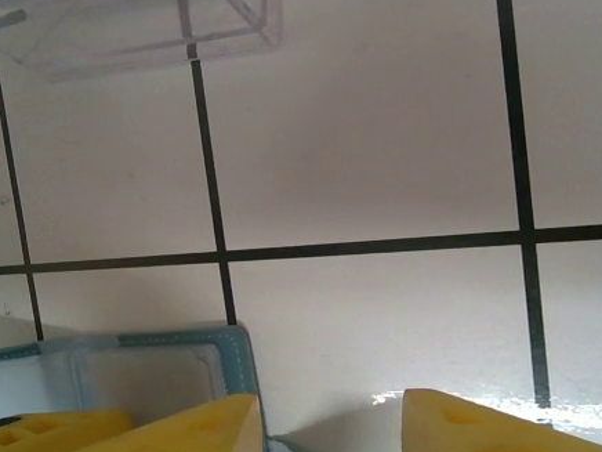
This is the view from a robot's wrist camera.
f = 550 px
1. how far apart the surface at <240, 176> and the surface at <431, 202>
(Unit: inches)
2.5
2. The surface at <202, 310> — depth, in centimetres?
19.8
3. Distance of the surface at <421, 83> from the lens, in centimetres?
15.3
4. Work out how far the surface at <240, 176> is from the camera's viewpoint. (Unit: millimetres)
183
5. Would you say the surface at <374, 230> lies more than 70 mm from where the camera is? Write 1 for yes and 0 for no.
1
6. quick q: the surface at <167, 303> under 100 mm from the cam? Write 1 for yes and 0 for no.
0
